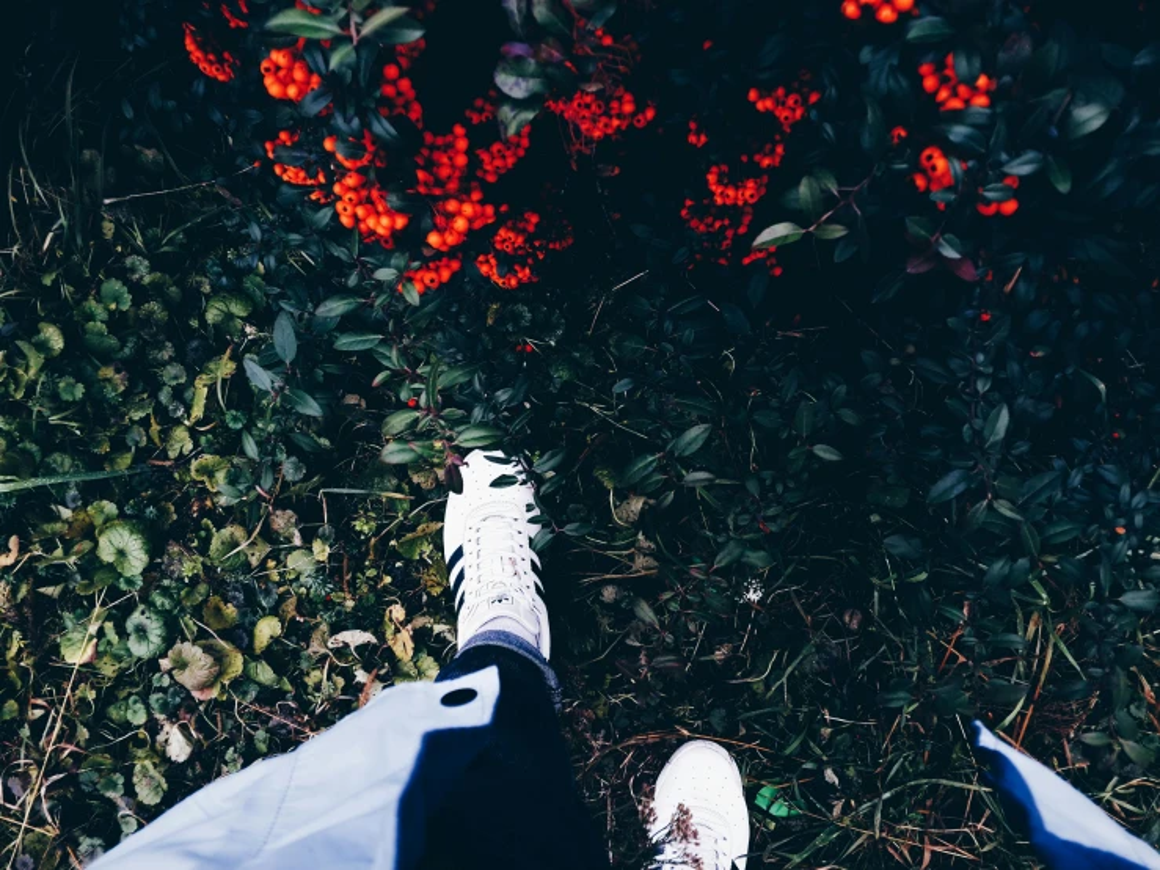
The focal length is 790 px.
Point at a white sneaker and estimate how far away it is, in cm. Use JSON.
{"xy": [495, 551], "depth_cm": 96.7}
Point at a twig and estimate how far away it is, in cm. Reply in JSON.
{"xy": [170, 189], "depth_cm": 102.0}
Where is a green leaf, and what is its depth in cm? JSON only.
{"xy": [303, 24], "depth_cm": 50.6}
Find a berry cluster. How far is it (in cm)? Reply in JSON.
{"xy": [600, 116], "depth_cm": 64.4}
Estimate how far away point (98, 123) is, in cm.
101.0
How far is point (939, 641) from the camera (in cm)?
94.6
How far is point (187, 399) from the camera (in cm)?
103.3
